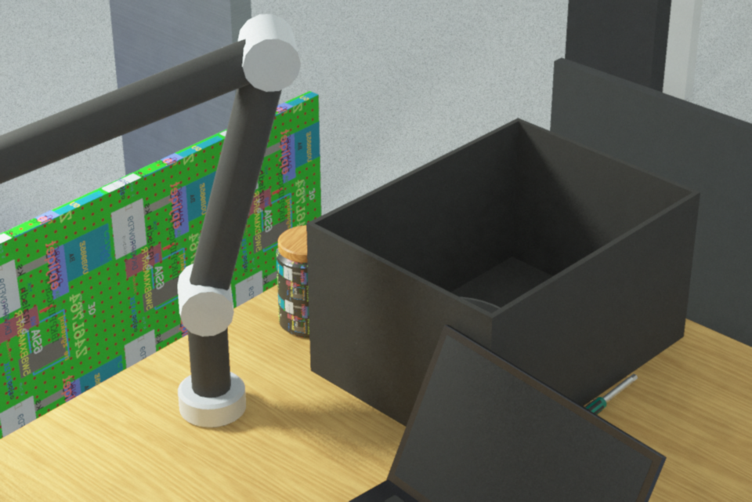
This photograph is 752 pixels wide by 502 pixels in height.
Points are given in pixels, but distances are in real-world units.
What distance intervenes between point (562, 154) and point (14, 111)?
8.962 ft

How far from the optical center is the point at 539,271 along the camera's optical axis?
230.5cm

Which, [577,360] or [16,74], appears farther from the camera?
[16,74]

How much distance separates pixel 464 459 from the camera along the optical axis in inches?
71.82

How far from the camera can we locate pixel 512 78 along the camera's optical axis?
477.4cm

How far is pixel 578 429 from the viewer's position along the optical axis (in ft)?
5.653

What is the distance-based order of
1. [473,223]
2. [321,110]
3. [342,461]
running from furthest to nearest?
[321,110], [473,223], [342,461]

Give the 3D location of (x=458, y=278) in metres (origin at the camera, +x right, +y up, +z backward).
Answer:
(0.115, -0.039, -2.262)

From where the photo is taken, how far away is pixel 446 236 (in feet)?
7.233

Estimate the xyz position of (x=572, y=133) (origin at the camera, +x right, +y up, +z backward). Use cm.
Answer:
(32.1, 19.2, -267.1)

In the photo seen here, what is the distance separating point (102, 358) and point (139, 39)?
1.421 meters

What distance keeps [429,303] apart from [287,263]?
296 mm

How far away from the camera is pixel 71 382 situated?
2.376m

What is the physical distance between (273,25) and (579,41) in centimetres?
195.4

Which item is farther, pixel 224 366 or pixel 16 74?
pixel 16 74

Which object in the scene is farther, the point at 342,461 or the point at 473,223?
the point at 473,223

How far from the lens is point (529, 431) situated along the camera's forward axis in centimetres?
176.6

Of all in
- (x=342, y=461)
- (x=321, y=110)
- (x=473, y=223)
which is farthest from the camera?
(x=321, y=110)

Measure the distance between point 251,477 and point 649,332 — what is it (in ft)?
1.810

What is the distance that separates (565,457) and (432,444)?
18.6cm

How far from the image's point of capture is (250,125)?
181.5 cm

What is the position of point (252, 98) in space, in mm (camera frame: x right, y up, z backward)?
(-136, 168, -1800)

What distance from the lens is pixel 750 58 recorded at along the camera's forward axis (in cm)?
489.2
